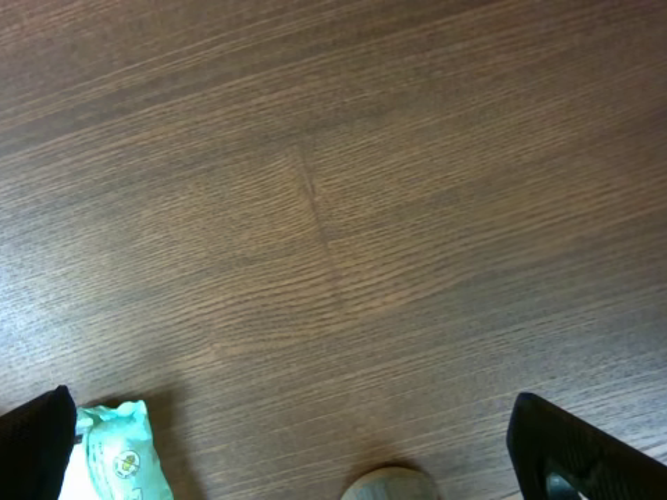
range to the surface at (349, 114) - 248 millimetres
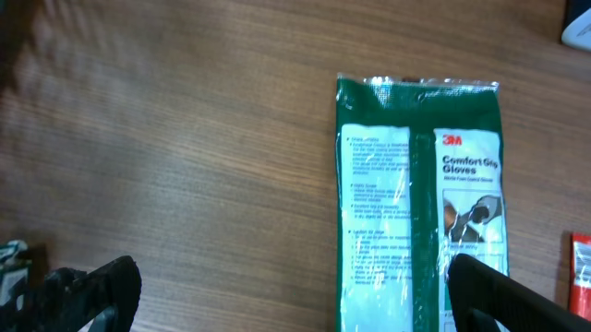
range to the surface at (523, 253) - 236 millimetres
